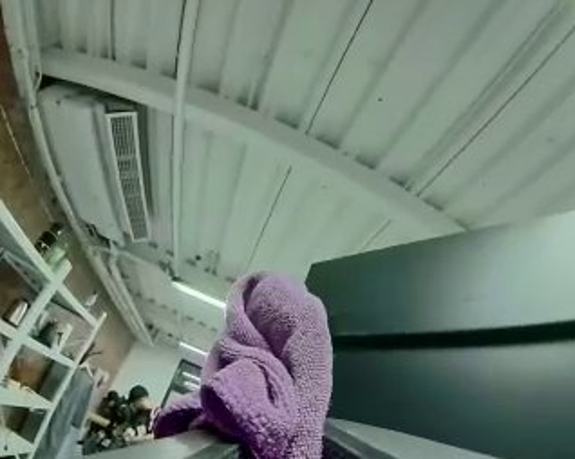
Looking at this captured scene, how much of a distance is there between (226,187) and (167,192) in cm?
59.9

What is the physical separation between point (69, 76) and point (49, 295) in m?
1.34

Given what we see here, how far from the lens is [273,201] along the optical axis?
6.231 ft

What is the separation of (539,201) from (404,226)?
823 millimetres

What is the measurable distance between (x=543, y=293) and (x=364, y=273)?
0.490 ft

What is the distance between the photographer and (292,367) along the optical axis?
94mm

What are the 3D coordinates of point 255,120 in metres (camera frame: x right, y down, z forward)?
(-0.161, -0.569, 1.402)

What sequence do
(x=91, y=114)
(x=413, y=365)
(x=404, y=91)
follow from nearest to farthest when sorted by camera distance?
(x=413, y=365) → (x=404, y=91) → (x=91, y=114)

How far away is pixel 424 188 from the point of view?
148.2 cm

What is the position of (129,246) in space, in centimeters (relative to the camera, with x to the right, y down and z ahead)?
(-167.4, 13.8, 267.4)

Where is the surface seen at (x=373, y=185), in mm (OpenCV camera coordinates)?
(448, -240, 1417)

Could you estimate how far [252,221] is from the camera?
2.11 metres

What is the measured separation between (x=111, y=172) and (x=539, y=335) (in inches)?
86.08

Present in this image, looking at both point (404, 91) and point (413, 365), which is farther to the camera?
point (404, 91)

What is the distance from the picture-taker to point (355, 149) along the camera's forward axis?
1.47 m

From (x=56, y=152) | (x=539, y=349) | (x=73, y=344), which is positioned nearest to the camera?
(x=539, y=349)

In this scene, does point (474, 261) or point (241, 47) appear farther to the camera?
point (241, 47)

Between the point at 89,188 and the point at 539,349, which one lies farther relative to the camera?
the point at 89,188

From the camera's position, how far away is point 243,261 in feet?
8.29

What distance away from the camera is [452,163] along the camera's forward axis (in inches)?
51.97

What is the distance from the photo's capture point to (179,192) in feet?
6.01

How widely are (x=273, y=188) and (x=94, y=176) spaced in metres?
1.26

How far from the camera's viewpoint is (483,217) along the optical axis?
1.46 meters
